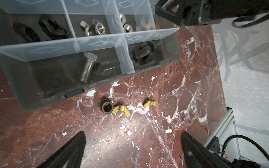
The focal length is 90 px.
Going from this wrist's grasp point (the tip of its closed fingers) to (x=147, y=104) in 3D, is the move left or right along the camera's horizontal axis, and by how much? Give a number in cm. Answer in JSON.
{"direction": "right", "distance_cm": 3.4}

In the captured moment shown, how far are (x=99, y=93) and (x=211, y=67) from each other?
0.483 metres

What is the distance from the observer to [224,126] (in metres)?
0.465

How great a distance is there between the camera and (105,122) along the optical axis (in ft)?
0.644

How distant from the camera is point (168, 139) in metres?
0.280

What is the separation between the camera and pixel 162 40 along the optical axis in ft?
0.875

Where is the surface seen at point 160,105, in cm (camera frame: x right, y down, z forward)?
(7.5, 5.8, 26.9)

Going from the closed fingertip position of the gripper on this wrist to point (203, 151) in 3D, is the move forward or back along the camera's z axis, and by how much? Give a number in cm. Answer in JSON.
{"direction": "back", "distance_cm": 2.6}

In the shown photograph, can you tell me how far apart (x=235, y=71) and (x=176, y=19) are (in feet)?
1.692

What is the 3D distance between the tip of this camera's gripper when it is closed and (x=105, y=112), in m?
0.104

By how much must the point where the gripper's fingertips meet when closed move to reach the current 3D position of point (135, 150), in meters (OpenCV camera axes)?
(0.004, 0.100, 0.133)

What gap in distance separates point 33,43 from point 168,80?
286 mm

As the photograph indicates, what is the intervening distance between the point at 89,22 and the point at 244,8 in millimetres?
229

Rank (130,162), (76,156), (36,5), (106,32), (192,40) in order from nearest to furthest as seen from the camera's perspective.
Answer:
(76,156) < (36,5) < (106,32) < (130,162) < (192,40)

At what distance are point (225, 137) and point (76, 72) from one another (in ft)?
2.222

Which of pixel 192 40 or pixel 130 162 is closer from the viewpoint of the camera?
pixel 130 162

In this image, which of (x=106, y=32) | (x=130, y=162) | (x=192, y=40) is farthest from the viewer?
(x=192, y=40)

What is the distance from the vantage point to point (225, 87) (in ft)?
1.649

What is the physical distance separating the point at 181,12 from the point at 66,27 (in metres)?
0.193

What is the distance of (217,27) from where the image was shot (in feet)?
1.481

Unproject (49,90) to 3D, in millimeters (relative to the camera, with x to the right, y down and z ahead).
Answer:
(-137, 10, 153)

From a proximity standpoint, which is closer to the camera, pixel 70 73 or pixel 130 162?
pixel 70 73

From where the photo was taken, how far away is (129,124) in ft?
0.727

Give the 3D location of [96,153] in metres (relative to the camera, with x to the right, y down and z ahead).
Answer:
(-0.074, 0.129, 0.187)

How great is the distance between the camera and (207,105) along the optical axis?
1.284ft

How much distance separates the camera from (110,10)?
17.0 centimetres

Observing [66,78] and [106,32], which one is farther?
[106,32]
